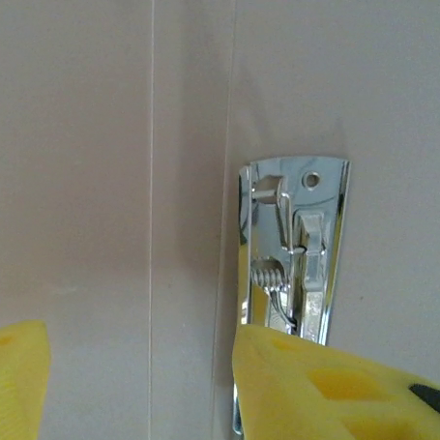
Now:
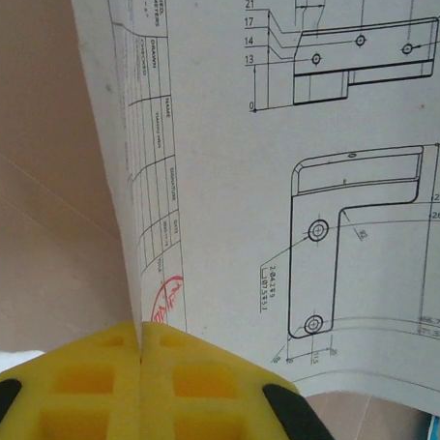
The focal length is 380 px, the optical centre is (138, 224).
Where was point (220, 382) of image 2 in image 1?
on the gripper
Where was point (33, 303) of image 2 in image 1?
out of view
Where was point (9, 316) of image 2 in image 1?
out of view
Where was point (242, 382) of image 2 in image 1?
on the gripper
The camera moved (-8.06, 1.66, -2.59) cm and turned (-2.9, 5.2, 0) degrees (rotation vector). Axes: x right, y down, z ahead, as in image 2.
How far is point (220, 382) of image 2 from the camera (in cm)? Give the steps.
Same point in image 1: it moves with the camera, so can't triangulate
Depth by eye: about 6.8 cm
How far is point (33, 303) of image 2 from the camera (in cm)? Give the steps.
Same point in image 1: out of view, so can't triangulate
Depth by eye: about 12.0 cm
